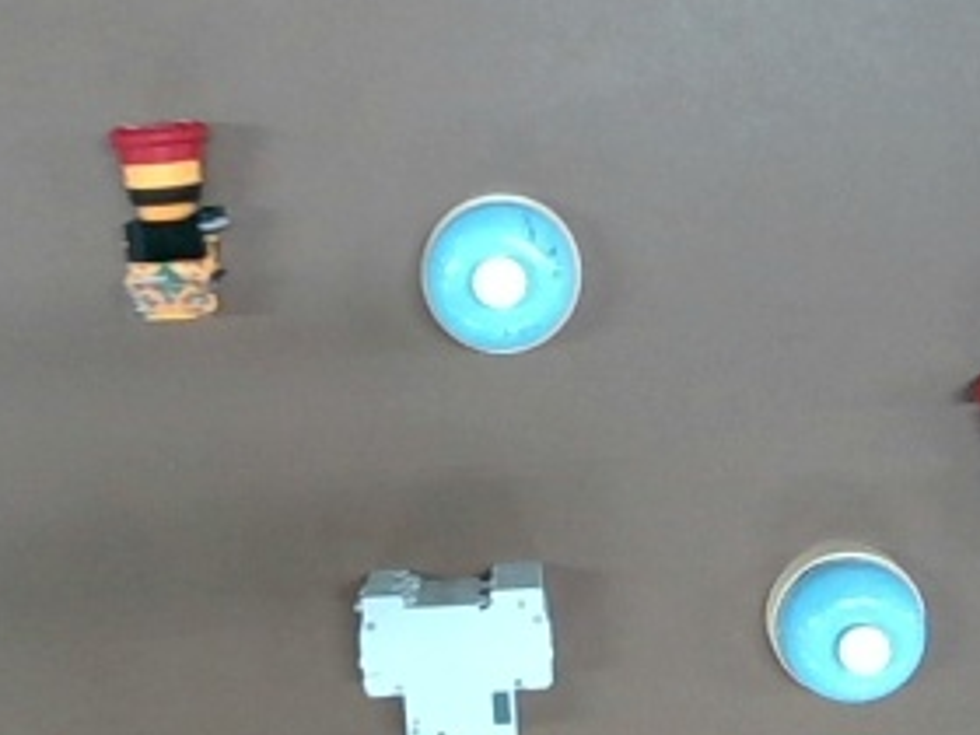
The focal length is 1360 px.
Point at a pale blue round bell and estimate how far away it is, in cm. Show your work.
Location: (505, 253)
Edges: (421, 274), (579, 274)
Span in the image = 579 - 421 = 158 px
Real span ≈ 6.1 cm
Distance = focal length · real span / span in the image = 1360 · 6.1 / 158 = 52.5 cm
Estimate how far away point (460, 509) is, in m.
0.571
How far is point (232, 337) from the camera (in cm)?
56.1
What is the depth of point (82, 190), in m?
0.552
